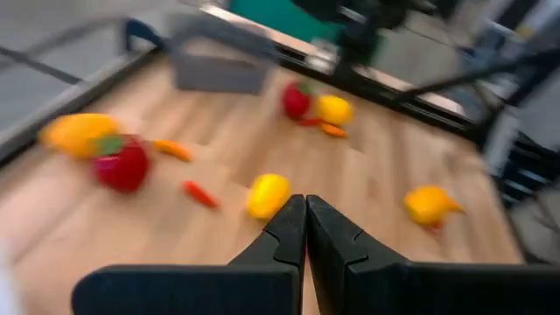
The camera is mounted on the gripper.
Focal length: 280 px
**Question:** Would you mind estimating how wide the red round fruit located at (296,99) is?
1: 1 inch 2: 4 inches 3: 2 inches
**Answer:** 3

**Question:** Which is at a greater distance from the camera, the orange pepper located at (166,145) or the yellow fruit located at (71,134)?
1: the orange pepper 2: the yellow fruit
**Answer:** 1

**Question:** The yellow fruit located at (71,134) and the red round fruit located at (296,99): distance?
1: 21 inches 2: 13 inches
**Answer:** 2

